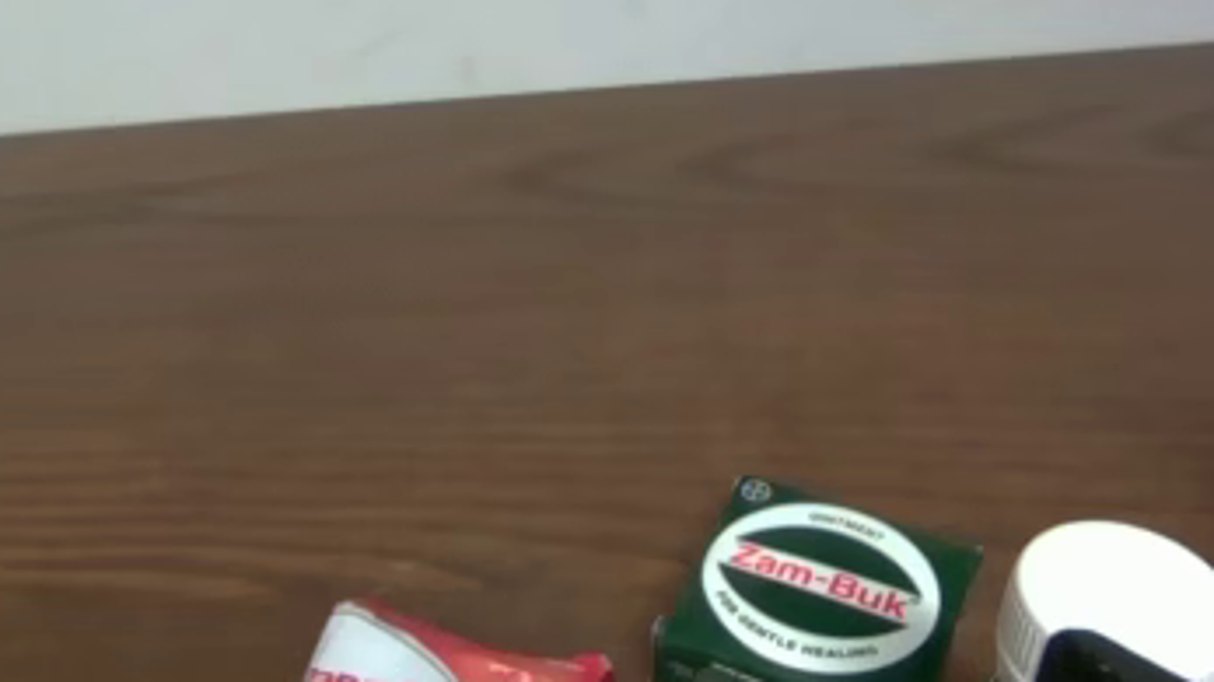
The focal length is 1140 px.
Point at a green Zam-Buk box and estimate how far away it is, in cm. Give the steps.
Location: (806, 631)
Edge pixels: (687, 586), (939, 670)
Size in the image = sqrt((939 - 687)^2 + (670 - 586)^2) = 266 px
Actual size ≈ 6.0 cm
Depth = focal length * actual size / size in the image = 1140 * 6.0 / 266 = 25.7 cm
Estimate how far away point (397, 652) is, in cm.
26.2
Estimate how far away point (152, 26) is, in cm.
62.3
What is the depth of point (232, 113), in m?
0.644
